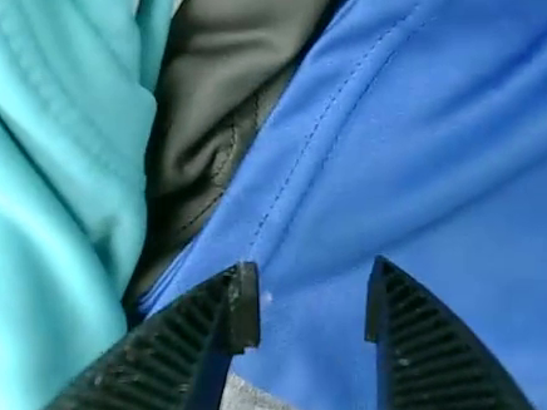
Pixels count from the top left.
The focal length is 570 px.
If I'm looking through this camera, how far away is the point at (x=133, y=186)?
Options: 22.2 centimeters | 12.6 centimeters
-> 12.6 centimeters
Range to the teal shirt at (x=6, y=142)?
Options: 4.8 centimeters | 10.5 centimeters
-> 10.5 centimeters
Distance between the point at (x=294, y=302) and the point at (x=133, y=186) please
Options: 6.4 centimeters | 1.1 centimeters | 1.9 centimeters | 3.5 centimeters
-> 6.4 centimeters
